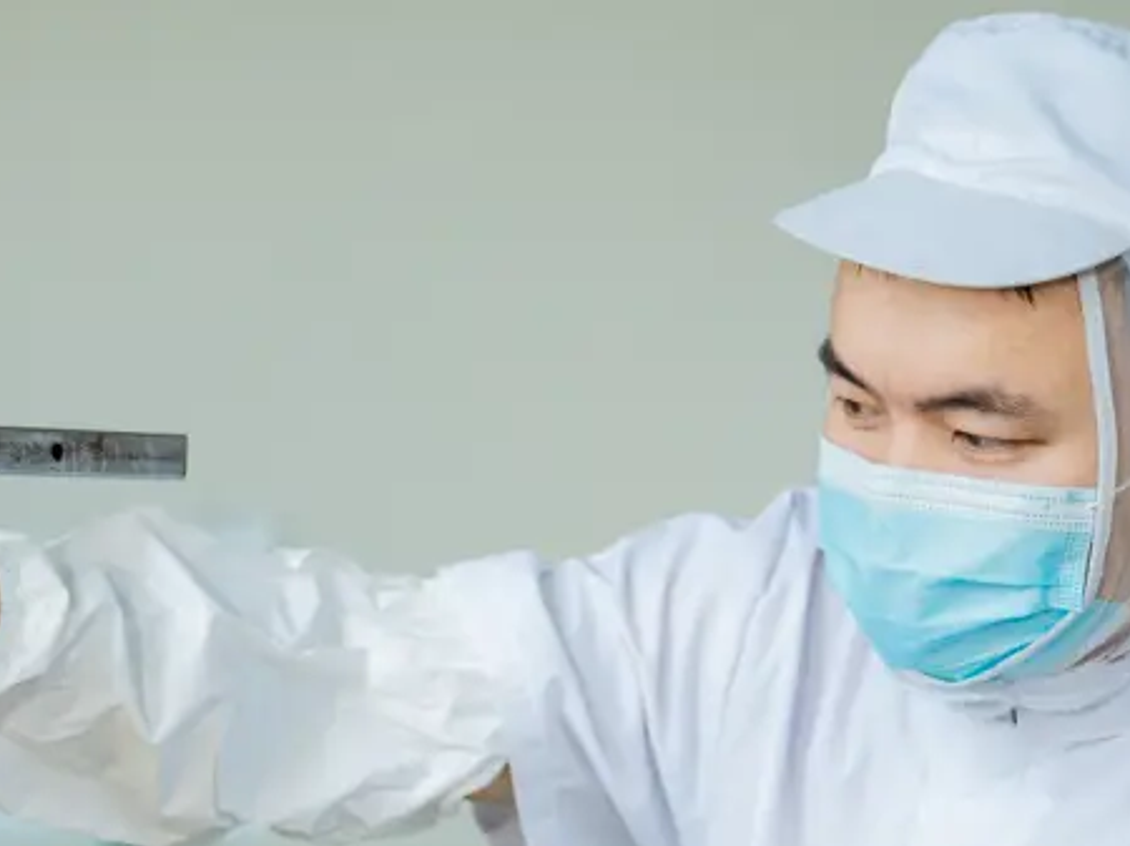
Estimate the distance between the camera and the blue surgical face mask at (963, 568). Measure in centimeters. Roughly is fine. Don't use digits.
One hundred sixty-seven centimetres
